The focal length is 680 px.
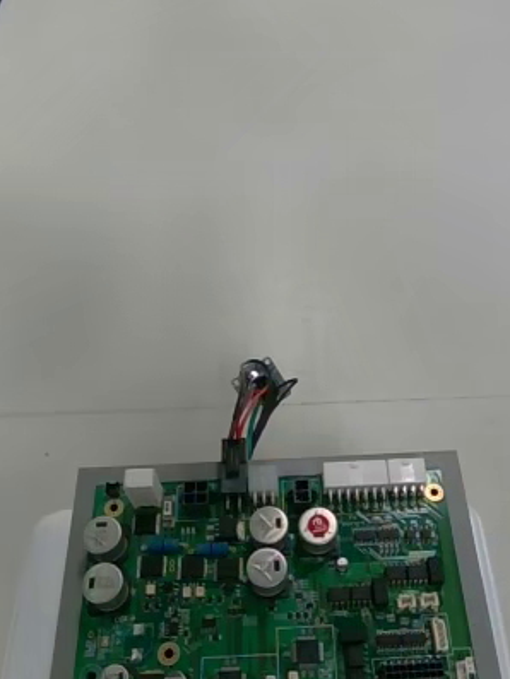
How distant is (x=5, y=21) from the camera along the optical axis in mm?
927

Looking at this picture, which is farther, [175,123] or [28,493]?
[175,123]

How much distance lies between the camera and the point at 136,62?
2.789 feet

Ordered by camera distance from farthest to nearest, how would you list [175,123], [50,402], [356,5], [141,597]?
[356,5] > [175,123] > [50,402] > [141,597]

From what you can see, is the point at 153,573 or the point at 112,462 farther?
the point at 112,462

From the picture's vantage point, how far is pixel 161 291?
62.6cm

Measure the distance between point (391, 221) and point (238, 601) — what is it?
0.455 metres

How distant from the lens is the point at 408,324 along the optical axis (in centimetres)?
58.5

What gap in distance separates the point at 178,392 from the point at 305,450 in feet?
0.385

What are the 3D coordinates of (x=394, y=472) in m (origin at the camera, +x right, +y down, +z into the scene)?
(0.068, 0.065, 0.323)

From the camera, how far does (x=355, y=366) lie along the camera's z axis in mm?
563

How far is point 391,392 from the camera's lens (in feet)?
1.788

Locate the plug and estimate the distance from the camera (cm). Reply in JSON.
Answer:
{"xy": [233, 474], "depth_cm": 32.7}

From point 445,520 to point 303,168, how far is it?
0.484 metres

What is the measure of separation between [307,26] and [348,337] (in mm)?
499

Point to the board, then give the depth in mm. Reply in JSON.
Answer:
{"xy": [278, 638], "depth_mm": 287}

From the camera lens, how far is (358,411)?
537 millimetres

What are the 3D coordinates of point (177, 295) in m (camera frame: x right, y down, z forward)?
(-0.070, -0.040, 0.622)

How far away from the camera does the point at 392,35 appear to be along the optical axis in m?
0.858
